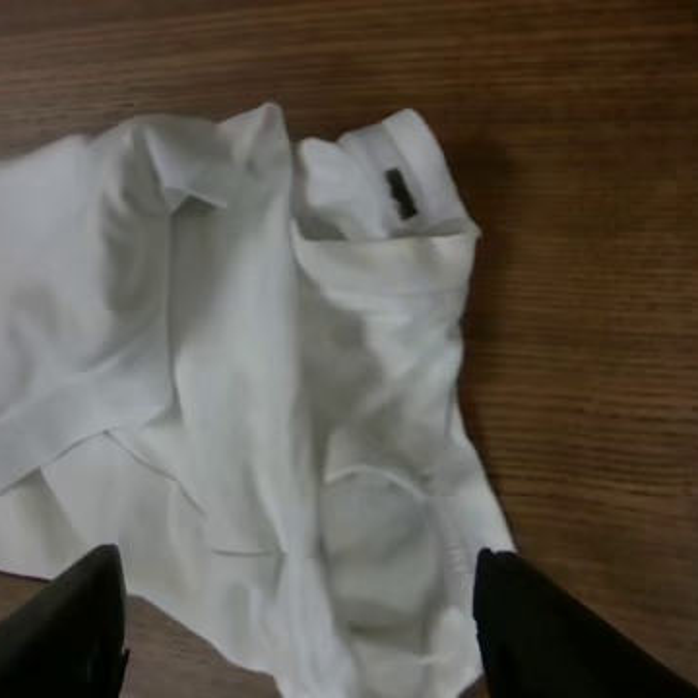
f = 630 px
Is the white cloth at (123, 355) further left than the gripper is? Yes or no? yes
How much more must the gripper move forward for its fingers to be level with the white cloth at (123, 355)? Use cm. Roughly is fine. 9 centimetres
